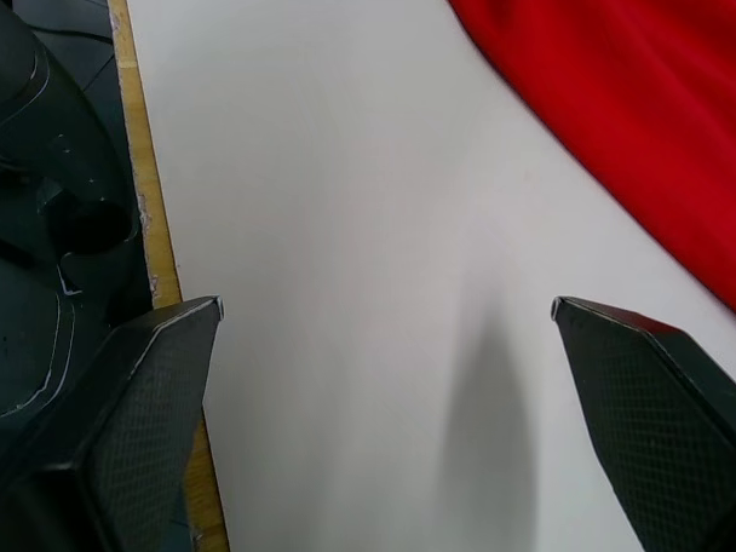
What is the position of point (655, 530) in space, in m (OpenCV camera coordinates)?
(0.041, 0.037, 0.068)

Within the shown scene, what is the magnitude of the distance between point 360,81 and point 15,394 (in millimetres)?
262

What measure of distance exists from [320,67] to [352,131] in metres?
0.030

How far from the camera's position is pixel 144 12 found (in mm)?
158

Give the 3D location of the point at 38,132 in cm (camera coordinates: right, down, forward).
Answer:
(-28.7, -12.5, 40.4)

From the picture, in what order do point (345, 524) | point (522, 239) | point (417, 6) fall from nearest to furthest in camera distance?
point (345, 524), point (522, 239), point (417, 6)

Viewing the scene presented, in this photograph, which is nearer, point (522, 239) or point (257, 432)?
point (257, 432)

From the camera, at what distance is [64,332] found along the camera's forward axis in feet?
0.988

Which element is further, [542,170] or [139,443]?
[542,170]

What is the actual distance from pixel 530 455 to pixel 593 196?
8.7 cm

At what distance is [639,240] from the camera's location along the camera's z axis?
14.8cm

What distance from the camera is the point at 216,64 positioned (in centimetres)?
15.7

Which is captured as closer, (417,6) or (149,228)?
(149,228)

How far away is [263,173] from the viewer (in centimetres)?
13.8

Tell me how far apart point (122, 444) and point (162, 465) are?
0.014 meters

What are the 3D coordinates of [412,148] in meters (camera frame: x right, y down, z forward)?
(0.014, -0.040, 0.150)

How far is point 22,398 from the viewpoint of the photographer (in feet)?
0.893

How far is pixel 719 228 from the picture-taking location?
0.147 metres

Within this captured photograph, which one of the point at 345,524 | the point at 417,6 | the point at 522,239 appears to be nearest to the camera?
the point at 345,524

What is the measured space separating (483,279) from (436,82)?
0.256 feet

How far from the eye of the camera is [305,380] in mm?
111

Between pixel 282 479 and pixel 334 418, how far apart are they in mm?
17

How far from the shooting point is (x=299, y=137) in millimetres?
146
